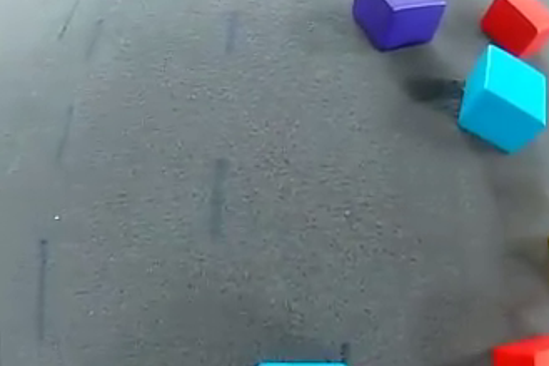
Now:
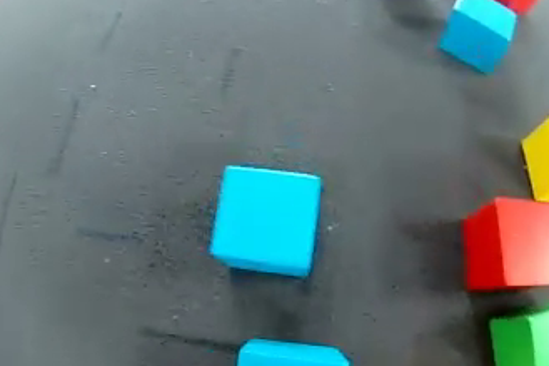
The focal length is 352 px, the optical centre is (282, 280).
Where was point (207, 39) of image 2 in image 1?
[181, 142]
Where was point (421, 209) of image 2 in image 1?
[449, 347]
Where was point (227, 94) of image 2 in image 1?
[217, 226]
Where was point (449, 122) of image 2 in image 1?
[476, 231]
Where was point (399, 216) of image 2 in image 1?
[427, 360]
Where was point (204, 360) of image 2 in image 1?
out of view
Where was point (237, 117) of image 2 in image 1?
[235, 259]
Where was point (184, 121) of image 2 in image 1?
[171, 265]
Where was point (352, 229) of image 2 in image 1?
out of view
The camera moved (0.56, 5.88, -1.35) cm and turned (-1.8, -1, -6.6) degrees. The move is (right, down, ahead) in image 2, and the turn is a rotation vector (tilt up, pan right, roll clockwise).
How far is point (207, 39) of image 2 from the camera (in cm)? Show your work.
Same point in image 1: (181, 142)
Lens distortion: too large to triangulate
Depth by eye ≈ 15.0 cm
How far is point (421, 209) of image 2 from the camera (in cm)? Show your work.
Same point in image 1: (449, 347)
Lens distortion: too large to triangulate
Depth by eye ≈ 13.6 cm
